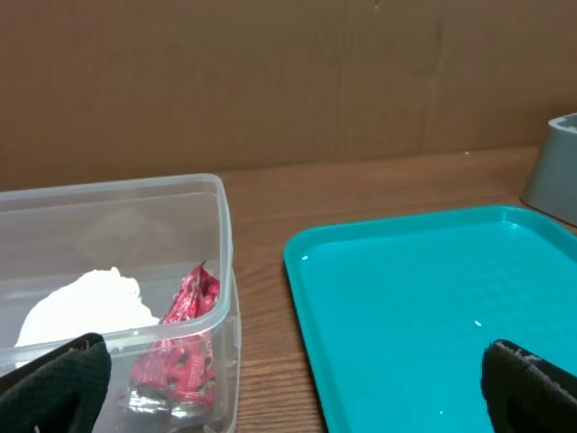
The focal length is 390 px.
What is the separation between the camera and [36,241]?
0.344 m

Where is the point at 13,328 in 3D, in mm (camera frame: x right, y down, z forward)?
(-231, 95, 331)

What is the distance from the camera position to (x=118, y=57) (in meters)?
0.516

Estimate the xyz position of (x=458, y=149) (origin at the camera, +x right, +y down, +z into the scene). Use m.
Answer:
(0.286, -0.112, 0.647)

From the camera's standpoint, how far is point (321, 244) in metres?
0.423

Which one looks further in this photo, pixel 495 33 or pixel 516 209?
pixel 495 33

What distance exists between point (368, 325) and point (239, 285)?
0.416 ft

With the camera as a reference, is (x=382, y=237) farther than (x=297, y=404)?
Yes

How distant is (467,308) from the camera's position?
33.0 cm

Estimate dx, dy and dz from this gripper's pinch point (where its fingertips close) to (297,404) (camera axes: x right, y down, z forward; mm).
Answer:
(5, 94, 169)

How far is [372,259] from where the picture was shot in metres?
0.398

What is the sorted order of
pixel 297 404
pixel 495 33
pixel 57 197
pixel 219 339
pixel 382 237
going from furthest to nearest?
1. pixel 495 33
2. pixel 382 237
3. pixel 57 197
4. pixel 297 404
5. pixel 219 339

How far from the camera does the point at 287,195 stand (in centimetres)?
53.5

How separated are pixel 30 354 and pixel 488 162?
625mm

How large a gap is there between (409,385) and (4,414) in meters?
0.259

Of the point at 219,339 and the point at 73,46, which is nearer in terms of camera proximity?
the point at 219,339

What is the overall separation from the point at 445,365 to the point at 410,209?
239 millimetres

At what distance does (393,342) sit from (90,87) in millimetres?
497

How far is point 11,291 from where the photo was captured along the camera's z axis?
1.192 feet

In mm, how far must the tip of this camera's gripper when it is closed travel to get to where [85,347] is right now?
47

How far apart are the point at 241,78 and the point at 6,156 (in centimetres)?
35.3

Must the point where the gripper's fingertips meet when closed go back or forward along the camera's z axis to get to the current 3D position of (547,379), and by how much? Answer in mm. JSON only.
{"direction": "back", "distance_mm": 24}

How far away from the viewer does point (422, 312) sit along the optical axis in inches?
12.99

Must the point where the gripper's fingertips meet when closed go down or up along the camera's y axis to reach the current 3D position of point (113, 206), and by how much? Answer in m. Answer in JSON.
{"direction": "up", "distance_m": 0.043}

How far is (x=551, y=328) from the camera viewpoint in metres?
0.306

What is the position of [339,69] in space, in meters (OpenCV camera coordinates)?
(0.074, -0.211, 0.558)

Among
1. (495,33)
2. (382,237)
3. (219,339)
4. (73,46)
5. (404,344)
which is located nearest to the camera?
(219,339)
